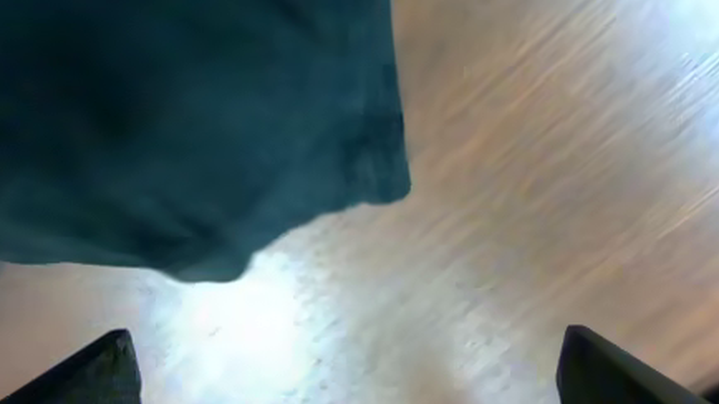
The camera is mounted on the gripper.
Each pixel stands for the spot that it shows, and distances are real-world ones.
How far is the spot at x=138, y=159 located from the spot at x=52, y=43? 1.2 in.
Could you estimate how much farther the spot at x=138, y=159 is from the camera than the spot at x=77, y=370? 1.9 in.
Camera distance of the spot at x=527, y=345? 8.7 in.
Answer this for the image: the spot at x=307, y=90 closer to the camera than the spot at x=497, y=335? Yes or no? Yes.
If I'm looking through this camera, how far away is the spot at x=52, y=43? 4.2 in.
